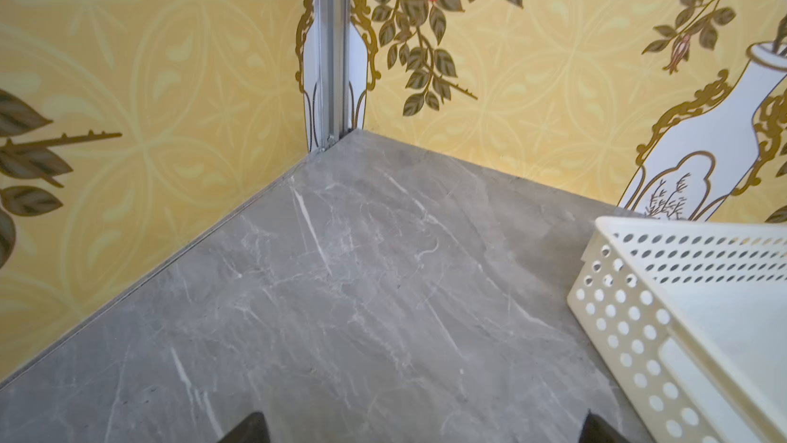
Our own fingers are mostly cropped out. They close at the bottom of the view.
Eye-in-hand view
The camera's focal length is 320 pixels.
Input: Does the white basket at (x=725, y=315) appear on the right-hand side relative to the gripper? Answer yes or no.
Output: Yes.
Input: From the fingertips, how far forward (along the gripper axis) is the white basket? Give it in m. Roughly is fine.
Output: 0.19 m.
